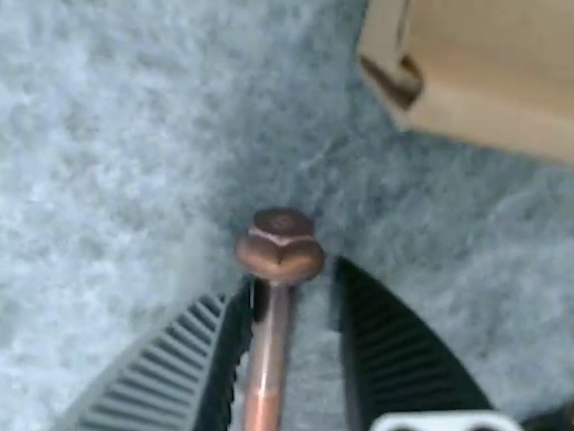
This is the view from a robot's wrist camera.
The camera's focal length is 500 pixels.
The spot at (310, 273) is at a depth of 10.9 centimeters.
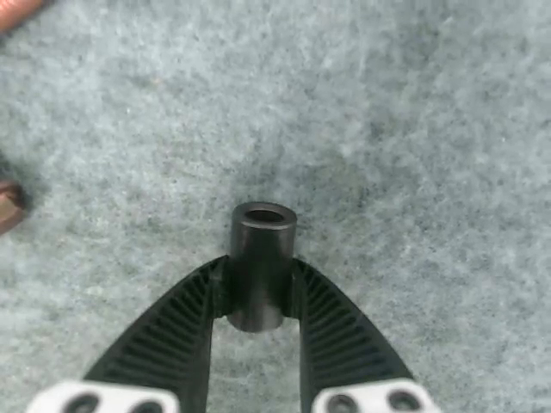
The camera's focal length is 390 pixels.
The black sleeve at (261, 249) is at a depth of 10.8 centimeters.
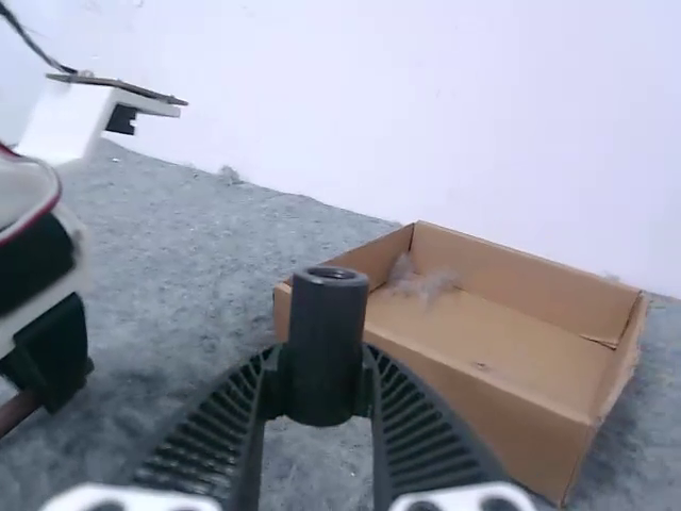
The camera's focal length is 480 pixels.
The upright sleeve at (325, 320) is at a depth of 11.2 centimeters.
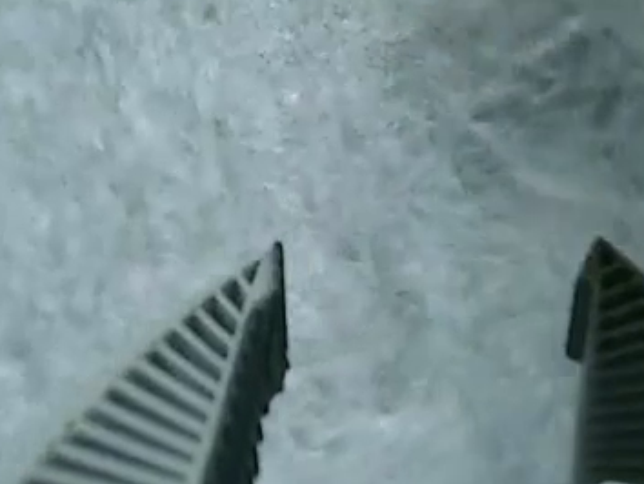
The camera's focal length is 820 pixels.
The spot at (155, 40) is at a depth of 23.7 centimeters.
